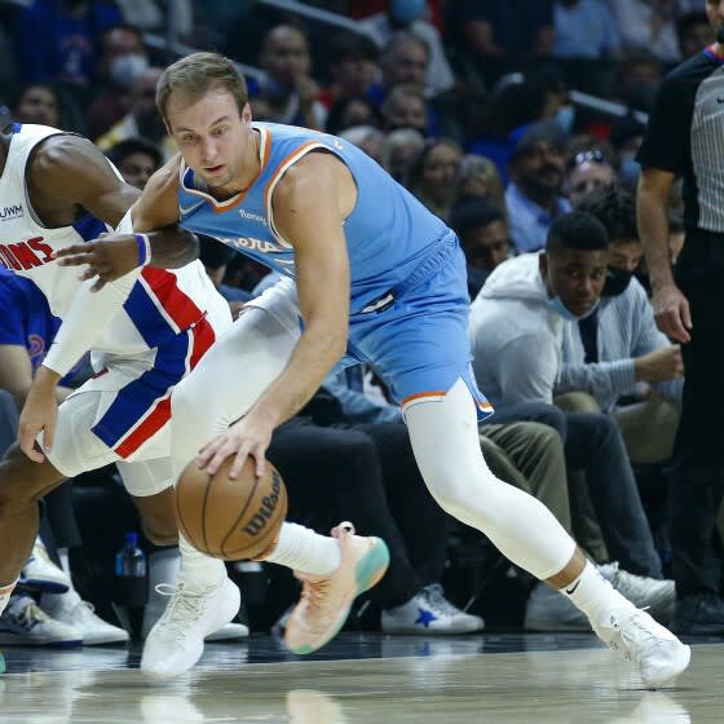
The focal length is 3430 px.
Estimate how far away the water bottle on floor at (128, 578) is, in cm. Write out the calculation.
Edge pixels: (137, 533), (132, 638)
Real size ≈ 40.4 cm
Apparent size = √((137 - 132)² + (638 - 533)²) = 105 px
Distance from the camera = focal length · real size / apparent size = 3430 · 40.4 / 105 = 1319.7 cm
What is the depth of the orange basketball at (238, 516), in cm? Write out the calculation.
Edge pixels: (176, 509), (287, 509)
Real size ≈ 25.0 cm
Apparent size = 287 - 176 = 111 px
Distance from the camera = focal length · real size / apparent size = 3430 · 25.0 / 111 = 772.5 cm
